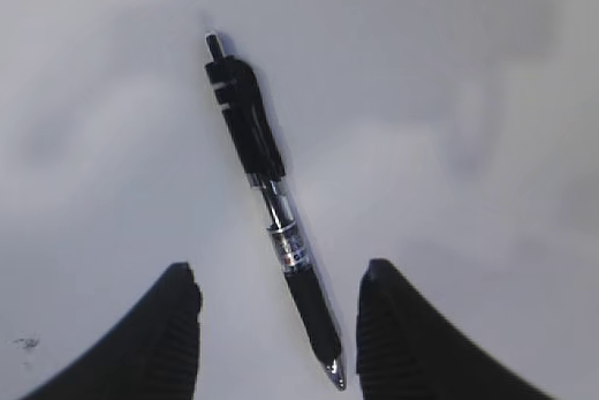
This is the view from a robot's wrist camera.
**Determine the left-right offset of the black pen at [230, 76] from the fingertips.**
Estimate: 14 mm left.

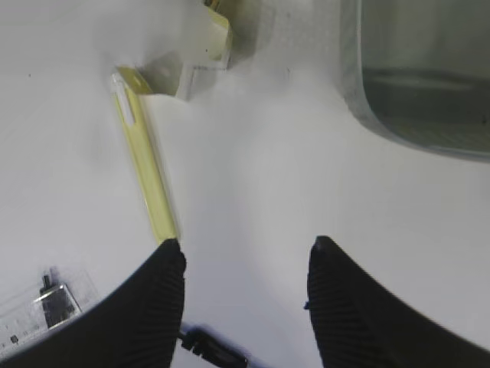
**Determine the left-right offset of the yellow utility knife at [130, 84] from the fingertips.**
Estimate: 69 mm left.

